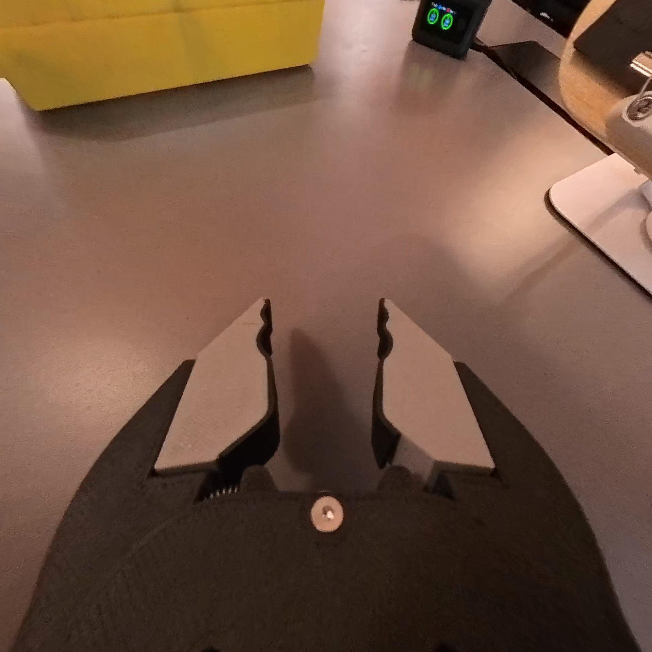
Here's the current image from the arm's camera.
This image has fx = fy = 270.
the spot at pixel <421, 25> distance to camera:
0.34 metres.
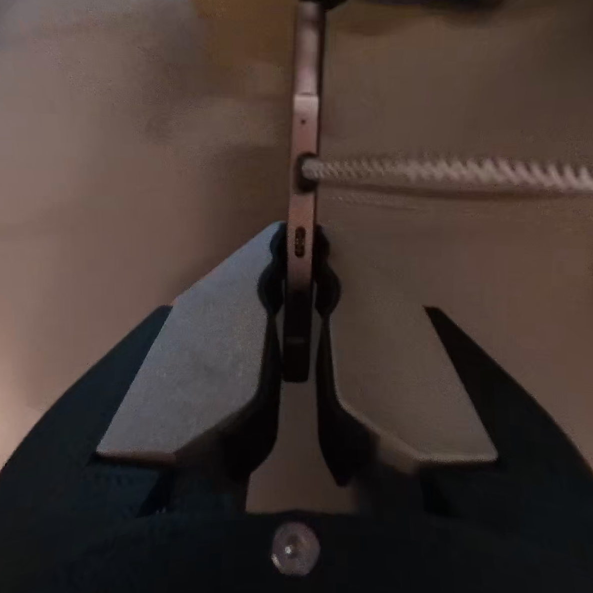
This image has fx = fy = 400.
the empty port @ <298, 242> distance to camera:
0.11 metres.
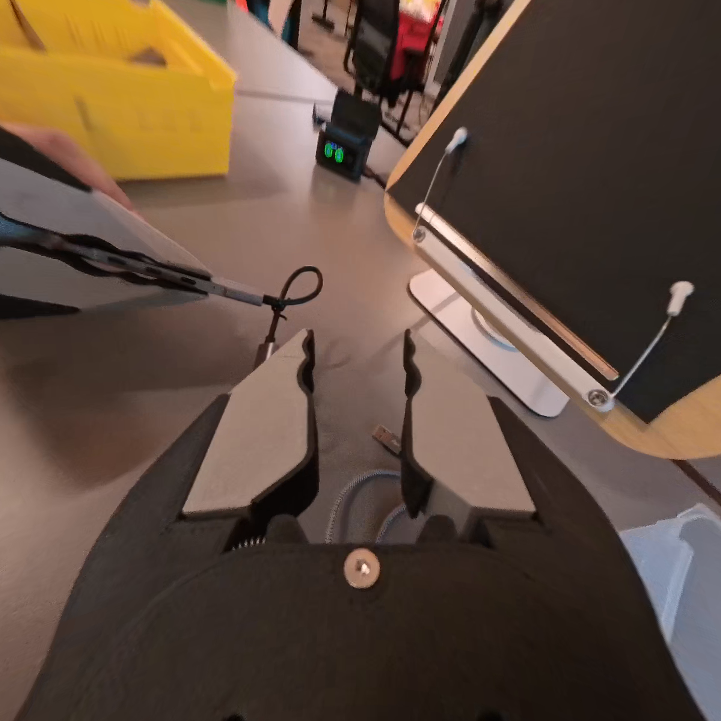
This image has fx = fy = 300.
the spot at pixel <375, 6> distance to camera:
1.90 metres.
